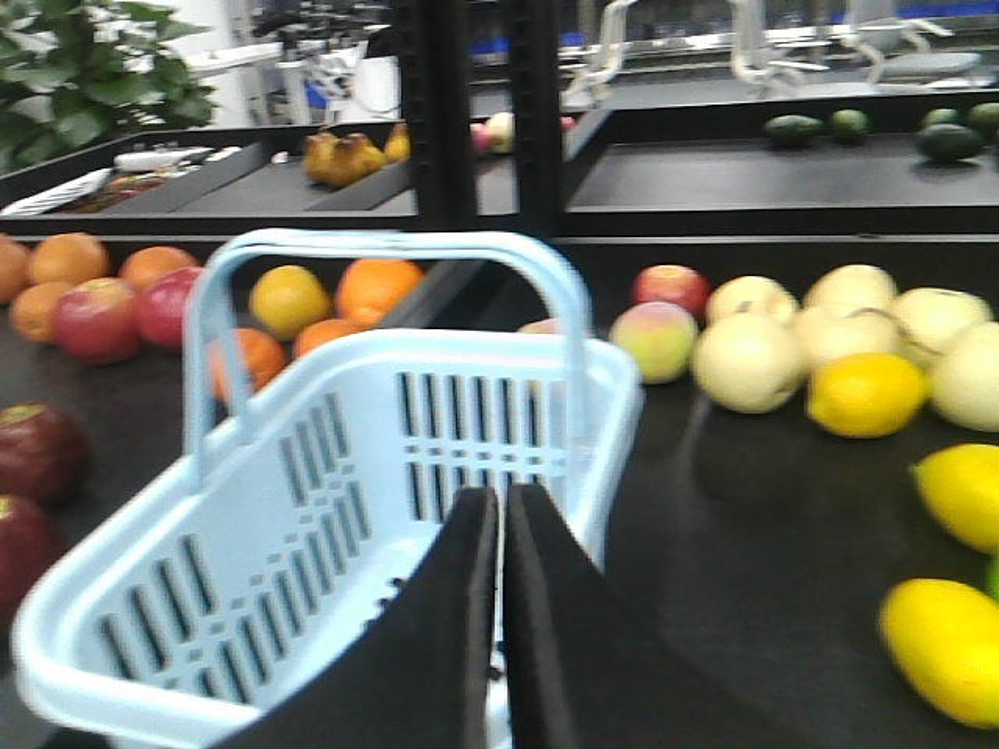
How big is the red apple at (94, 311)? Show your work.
Actual size ≈ 9.2 cm
Edges: (90, 280), (101, 364)
Size in the image = √((101 - 90)² + (364 - 280)²) = 85 px
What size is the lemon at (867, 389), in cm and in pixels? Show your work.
Actual size ≈ 6.5 cm
Edges: (867, 353), (867, 437)
Size in the image = 437 - 353 = 84 px
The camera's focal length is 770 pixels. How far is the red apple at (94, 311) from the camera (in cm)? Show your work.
Distance = focal length × actual size / size in the image = 770 × 9.2 / 85 = 83.3 cm
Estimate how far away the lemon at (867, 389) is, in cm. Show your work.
Distance = focal length × actual size / size in the image = 770 × 6.5 / 84 = 59.6 cm
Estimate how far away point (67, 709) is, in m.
0.261
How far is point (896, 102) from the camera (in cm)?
146.2
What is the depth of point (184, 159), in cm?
176.1
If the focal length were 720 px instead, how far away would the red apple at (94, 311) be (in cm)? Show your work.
Distance = focal length × actual size / size in the image = 720 × 9.2 / 85 = 77.9 cm
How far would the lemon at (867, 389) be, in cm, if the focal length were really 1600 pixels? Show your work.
Distance = focal length × actual size / size in the image = 1600 × 6.5 / 84 = 123.8 cm
